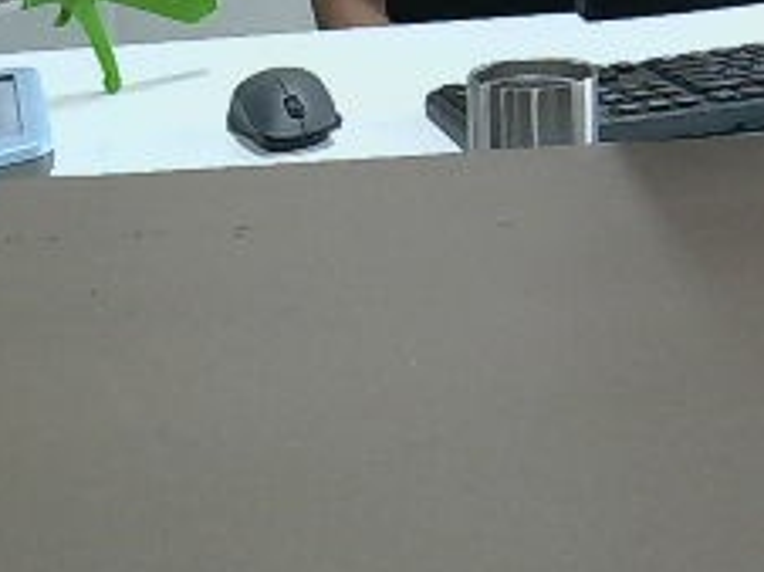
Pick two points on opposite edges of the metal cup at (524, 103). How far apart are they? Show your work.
True size ≈ 5.6 cm
Opposite edges: (468, 103), (596, 103)
Apparent size = 596 - 468 = 128 px
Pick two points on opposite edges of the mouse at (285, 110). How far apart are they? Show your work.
True size ≈ 7.2 cm
Opposite edges: (231, 110), (336, 110)
Apparent size = 336 - 231 = 105 px
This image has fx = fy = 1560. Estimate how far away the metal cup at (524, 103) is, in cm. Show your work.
Distance from the camera = focal length × true size / apparent size = 1560 × 5.6 / 128 = 68.2 cm
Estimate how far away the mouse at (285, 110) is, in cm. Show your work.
Distance from the camera = focal length × true size / apparent size = 1560 × 7.2 / 105 = 107.0 cm
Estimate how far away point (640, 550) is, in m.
0.371
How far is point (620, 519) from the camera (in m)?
0.385
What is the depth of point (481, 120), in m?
0.699
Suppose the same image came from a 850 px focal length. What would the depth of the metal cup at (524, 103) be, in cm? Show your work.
Distance from the camera = focal length × true size / apparent size = 850 × 5.6 / 128 = 37.2 cm
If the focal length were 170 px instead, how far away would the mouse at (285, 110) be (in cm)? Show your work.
Distance from the camera = focal length × true size / apparent size = 170 × 7.2 / 105 = 11.7 cm
